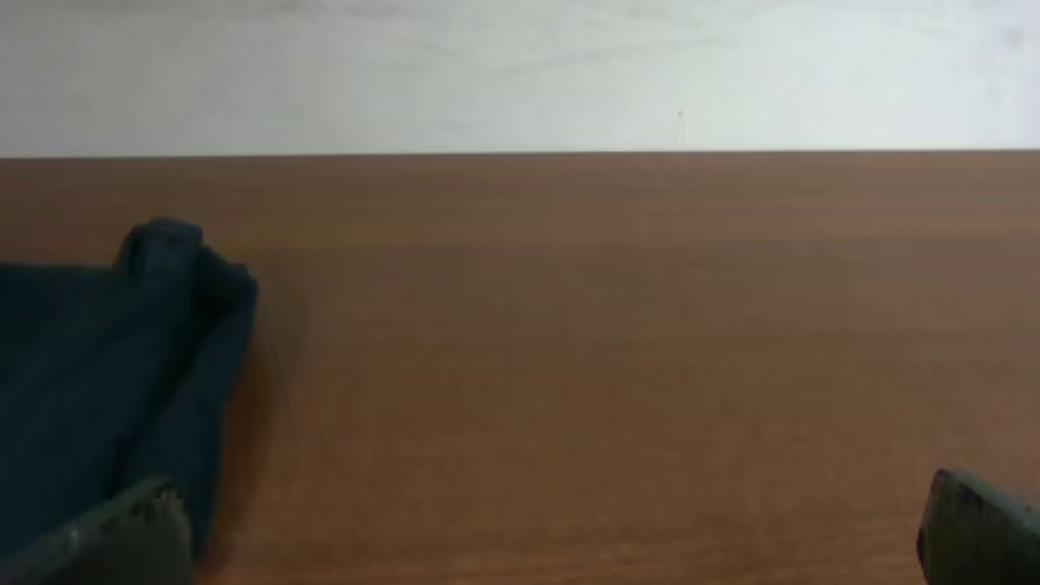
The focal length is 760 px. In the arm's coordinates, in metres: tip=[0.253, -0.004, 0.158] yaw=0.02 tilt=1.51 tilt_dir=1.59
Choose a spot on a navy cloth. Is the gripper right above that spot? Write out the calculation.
Navy cloth: at (24, 385)
Spot straight below the gripper: below the image
Gap right in the image ~ -0.204 m
Gap up in the image ~ 0.156 m
Image right, in the arm's axes = (cos(yaw), sin(yaw)) = (cos(0.02), sin(0.02)) = (1.000, 0.020)
Image up, in the arm's axes = (-sin(yaw), cos(yaw)) = (-0.020, 1.000)
Move = gap right * image right + gap up * image up = -0.204 * (1.000, 0.020) + 0.156 * (-0.020, 1.000) = (-0.207, 0.152) m
Goal = tip + move = (0.253, -0.004) + (-0.207, 0.152) = (0.046, 0.148) m
Distance to move = sqrt((-0.207)**2 + 0.152**2) = 0.257 m
Lined up (within 0.02 m)? 0.257 >= 0.02, so no
